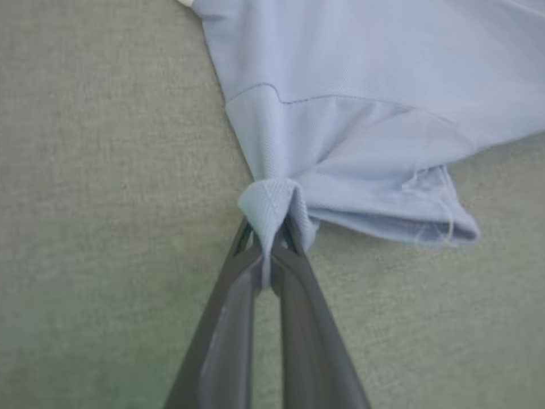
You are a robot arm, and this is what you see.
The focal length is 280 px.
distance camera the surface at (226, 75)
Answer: 13.7 centimeters
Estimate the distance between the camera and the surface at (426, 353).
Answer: 13.0 centimeters
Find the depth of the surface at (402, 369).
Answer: 12.6 centimeters
